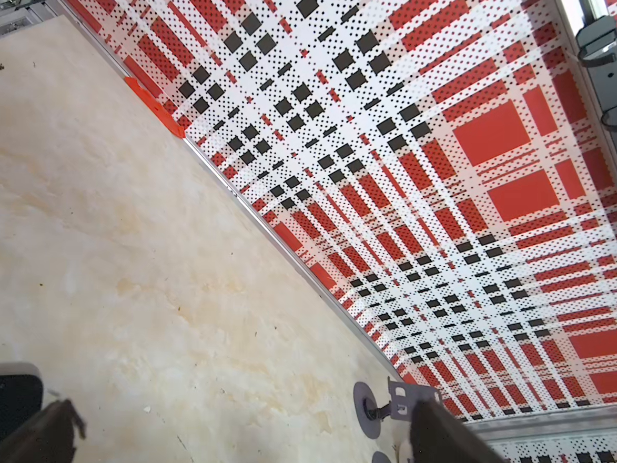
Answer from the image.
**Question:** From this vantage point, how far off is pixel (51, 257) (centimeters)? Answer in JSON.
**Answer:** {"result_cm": 28.4}

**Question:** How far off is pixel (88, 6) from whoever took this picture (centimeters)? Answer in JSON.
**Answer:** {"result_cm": 43.6}

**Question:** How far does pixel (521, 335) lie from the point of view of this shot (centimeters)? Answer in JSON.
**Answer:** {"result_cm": 78.7}

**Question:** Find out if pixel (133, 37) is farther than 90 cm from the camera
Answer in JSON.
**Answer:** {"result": false}

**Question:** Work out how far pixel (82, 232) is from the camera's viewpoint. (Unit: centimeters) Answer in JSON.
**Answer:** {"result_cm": 31.7}

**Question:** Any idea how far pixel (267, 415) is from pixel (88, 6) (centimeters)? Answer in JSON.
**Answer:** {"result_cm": 56.6}

